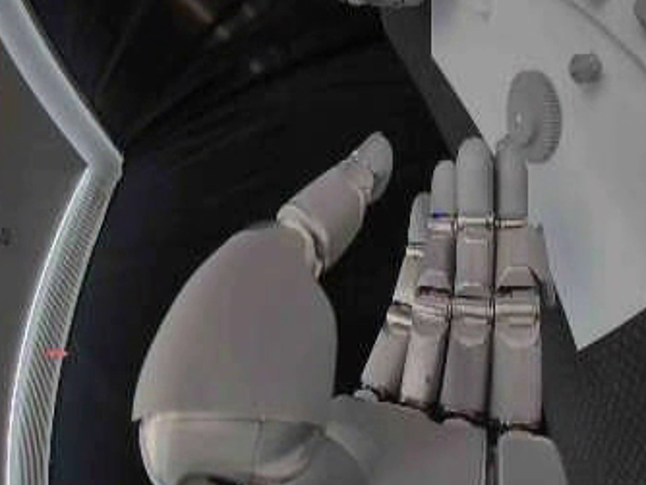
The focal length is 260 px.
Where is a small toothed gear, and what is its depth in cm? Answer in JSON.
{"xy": [534, 111], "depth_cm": 16.1}
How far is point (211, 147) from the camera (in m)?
1.162
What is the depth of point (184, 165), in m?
1.169
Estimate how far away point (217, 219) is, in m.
0.956
